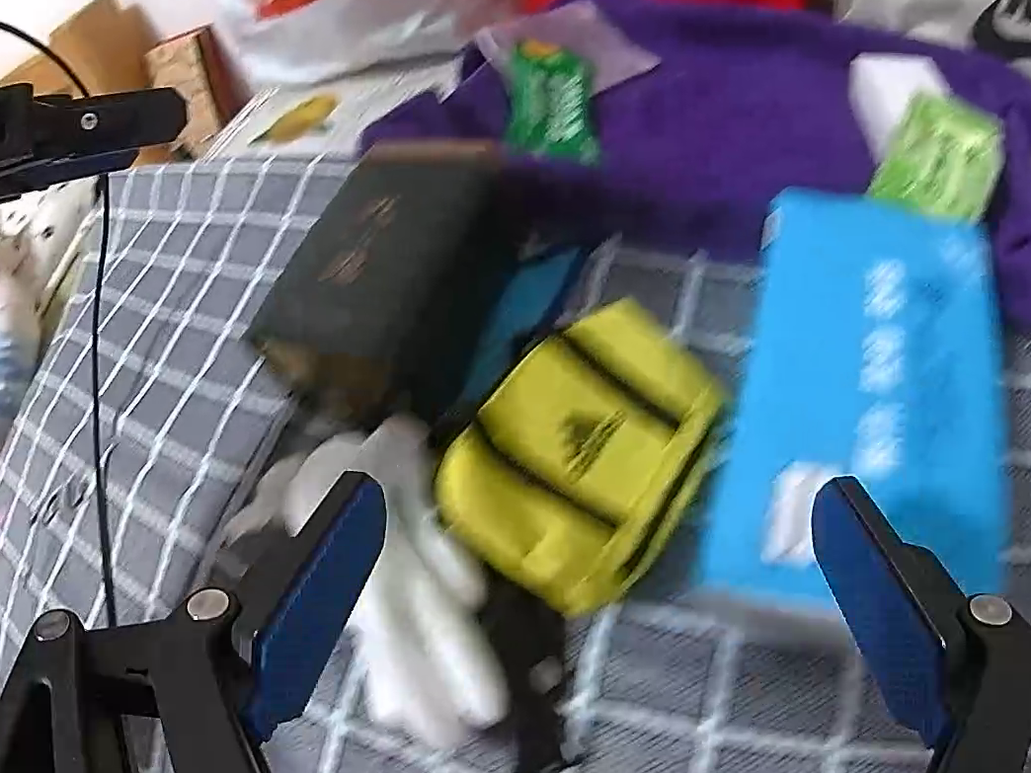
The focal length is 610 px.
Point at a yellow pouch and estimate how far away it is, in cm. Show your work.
Location: (573, 476)
Edges: (501, 383), (676, 526)
Span in the image = √((676 − 501)² + (526 − 383)²) = 226 px
Physical span ≈ 7.7 cm
Depth = focal length × physical span ÷ span in the image = 610 × 7.7 ÷ 226 = 20.8 cm
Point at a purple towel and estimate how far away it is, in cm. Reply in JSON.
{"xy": [743, 115], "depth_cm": 34.9}
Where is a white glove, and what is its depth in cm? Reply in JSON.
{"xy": [436, 681], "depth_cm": 16.1}
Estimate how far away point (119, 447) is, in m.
0.26
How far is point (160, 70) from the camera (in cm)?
70.1
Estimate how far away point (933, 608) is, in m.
0.07
